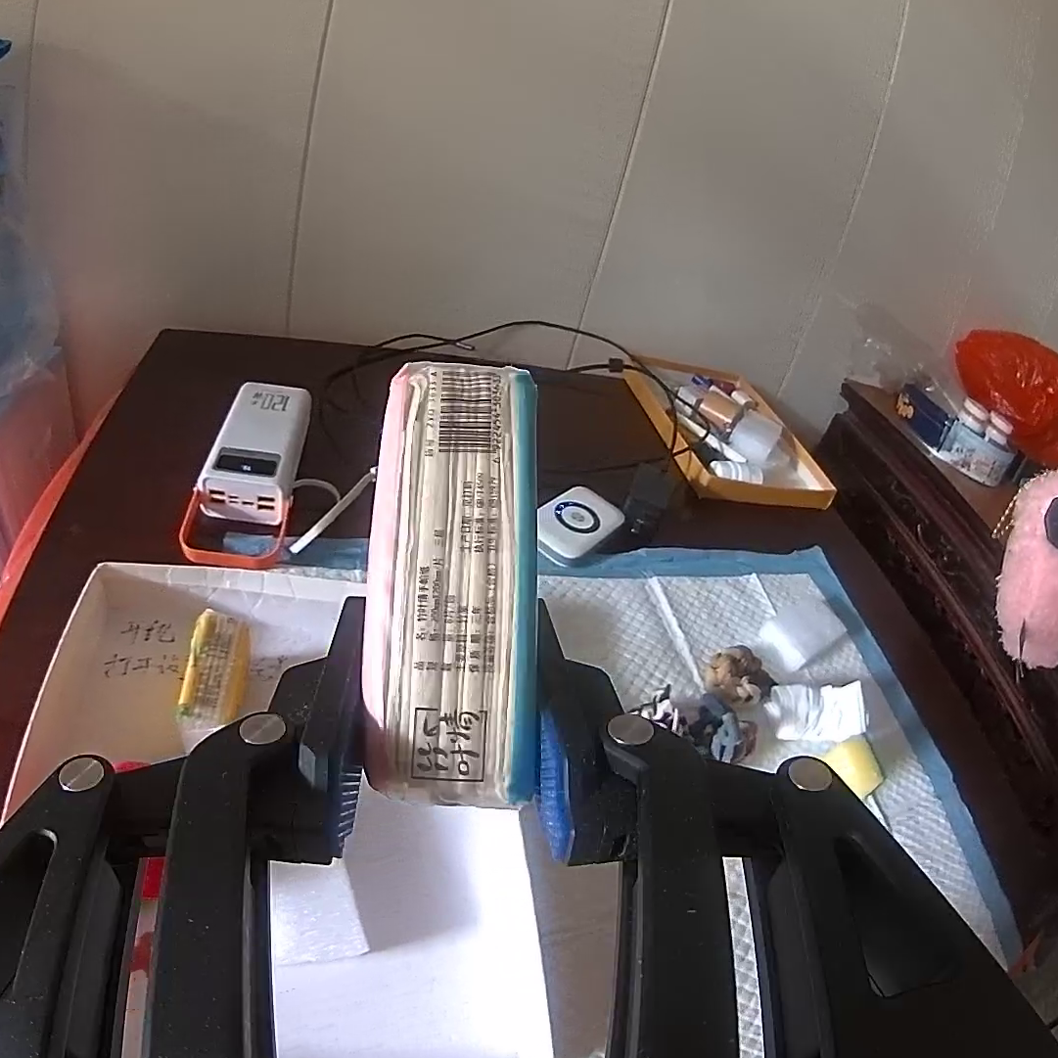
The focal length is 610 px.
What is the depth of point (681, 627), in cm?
44.9
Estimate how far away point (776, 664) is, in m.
0.43
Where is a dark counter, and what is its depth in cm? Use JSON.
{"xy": [136, 462], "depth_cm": 48.9}
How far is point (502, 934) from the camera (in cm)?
24.2
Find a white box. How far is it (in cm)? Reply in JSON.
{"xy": [77, 619], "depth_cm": 30.7}
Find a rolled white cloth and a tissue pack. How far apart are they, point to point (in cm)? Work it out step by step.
Rolled white cloth: pixel (821, 707), depth ≈ 36.2 cm
Tissue pack: pixel (454, 589), depth ≈ 9.1 cm
Gap across the image ≈ 32.2 cm
Depth gap = 36.2 - 9.1 = 27.1 cm
Total distance = √(gap across the image² + depth gap²) = √(32.2² + 27.1²) = 42.1 cm
